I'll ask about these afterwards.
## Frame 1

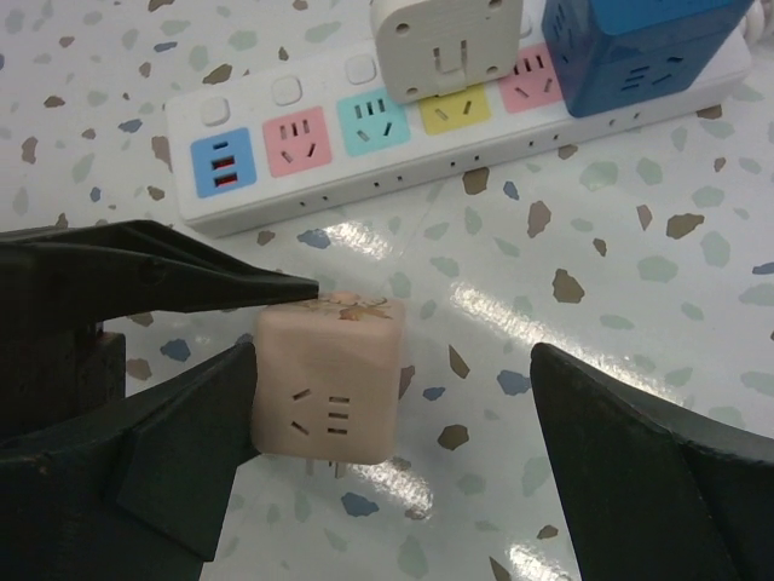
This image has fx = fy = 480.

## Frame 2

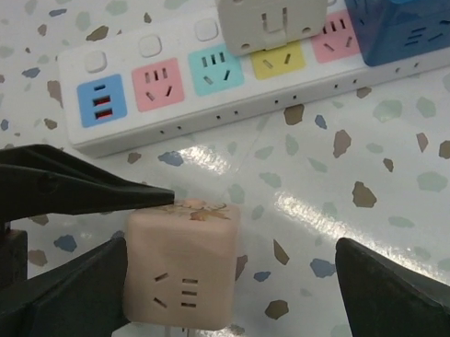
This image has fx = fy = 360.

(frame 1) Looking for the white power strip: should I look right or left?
left
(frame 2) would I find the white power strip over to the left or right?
left
